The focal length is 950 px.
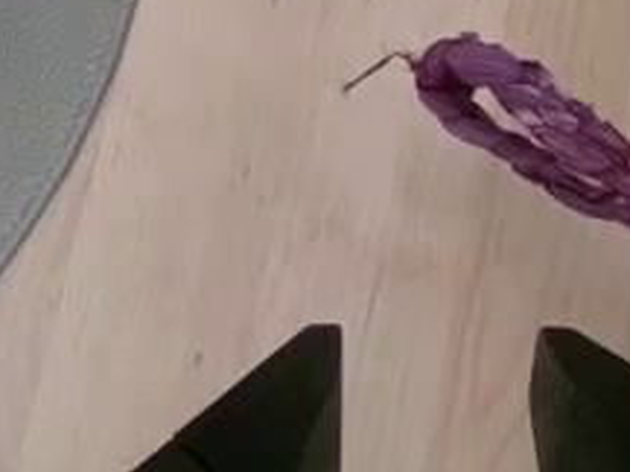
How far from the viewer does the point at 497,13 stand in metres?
0.252

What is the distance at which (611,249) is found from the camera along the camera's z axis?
0.830 ft

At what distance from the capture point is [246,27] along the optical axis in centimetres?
26.3

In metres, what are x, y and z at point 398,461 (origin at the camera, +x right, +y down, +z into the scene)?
(0.021, 0.056, 0.235)

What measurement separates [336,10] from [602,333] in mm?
112

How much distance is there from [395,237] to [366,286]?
0.016m

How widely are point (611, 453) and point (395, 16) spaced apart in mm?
194

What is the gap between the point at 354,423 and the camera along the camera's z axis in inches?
9.30

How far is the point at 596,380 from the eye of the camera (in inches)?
3.48

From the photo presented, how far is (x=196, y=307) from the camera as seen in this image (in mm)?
244

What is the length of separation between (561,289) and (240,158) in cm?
9.3

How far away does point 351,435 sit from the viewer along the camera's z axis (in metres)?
0.236

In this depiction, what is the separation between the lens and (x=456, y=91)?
0.645 ft

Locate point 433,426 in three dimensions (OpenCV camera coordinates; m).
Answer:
(0.030, 0.048, 0.238)

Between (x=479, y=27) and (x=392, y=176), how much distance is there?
1.82 inches

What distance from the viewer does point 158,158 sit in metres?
0.255

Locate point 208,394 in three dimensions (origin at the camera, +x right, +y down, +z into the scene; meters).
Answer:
(-0.026, 0.039, 0.237)

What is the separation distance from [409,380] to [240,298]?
0.048 m
